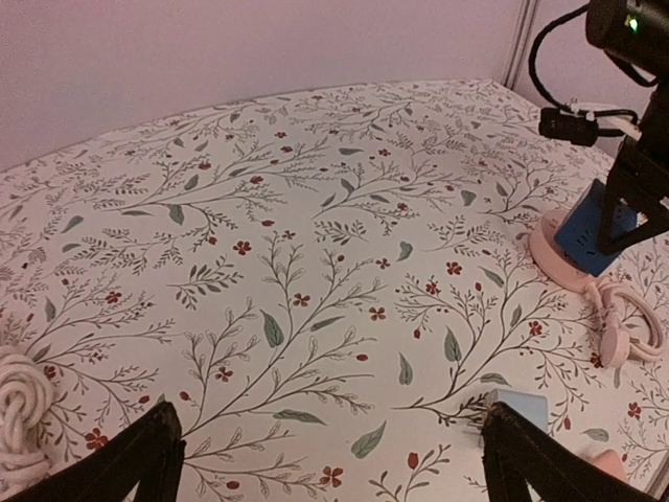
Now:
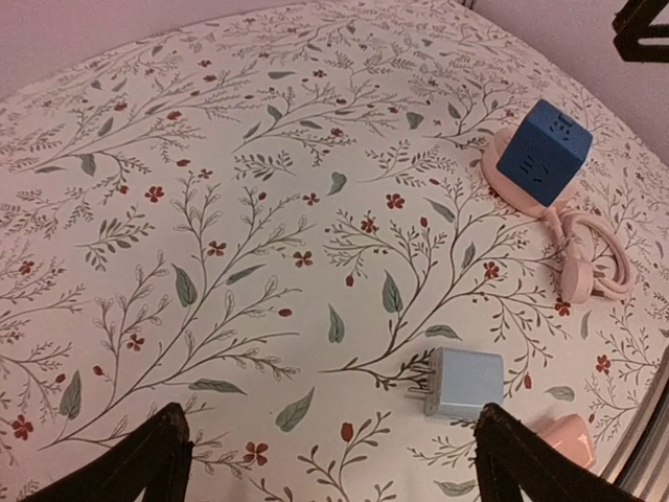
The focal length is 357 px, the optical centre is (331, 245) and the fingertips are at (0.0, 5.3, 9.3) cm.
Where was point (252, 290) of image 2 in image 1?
[333, 337]
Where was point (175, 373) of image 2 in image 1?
[261, 403]
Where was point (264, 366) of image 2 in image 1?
[343, 401]
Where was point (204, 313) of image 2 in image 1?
[290, 353]
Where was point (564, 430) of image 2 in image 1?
[600, 462]
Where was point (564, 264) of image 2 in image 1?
[604, 329]
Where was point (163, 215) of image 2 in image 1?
[251, 267]
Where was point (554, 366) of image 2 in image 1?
[590, 411]
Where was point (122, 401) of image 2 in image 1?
[207, 424]
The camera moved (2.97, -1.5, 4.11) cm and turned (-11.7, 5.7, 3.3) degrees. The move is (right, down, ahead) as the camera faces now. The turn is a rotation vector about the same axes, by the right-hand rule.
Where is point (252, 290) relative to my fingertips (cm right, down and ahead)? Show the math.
Same point in image 1: (333, 337)
Lens distortion: small
With the camera's turn undone = (333, 337) rotated by (11.7, -5.7, -3.3) degrees = (301, 263)
Shift in x = 301 - 252 = 49 px
Pixels from centre = 301 - 331 = -30 px
Depth = (focal length × move right - pixels from centre × move ahead) / shift = (357 × 2.97 - (-30) × 4.11) / 49 = (1060.29 - (-123.3)) / 49 = 1183.59 / 49 = 24.2 cm
Right of the camera = (x - centre x) × depth / focal length = (252 - 331) × 24.2 / 357 = -5.4 cm
Down from the camera = (y - centre y) × depth / focal length = (290 - 245) × 24.2 / 357 = 3.1 cm
Offset = (right, down, depth) - fingertips = (-5.4, 3.1, 24.2) - (0.0, 5.3, 9.3) = (-5.4, -2.2, 14.9) cm
Between the fingers? no
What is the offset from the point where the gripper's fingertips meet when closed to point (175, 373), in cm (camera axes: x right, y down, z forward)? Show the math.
Same point in image 1: (261, 403)
Lens distortion: too large to triangulate
Estimated depth ≈ 19.6 cm
Right of the camera ≈ -9.6 cm
Down from the camera ≈ 7.9 cm
Offset = (right, down, depth) - fingertips = (-9.6, 7.9, 19.6) - (0.0, 5.3, 9.3) = (-9.6, 2.6, 10.3) cm
Between the fingers? no
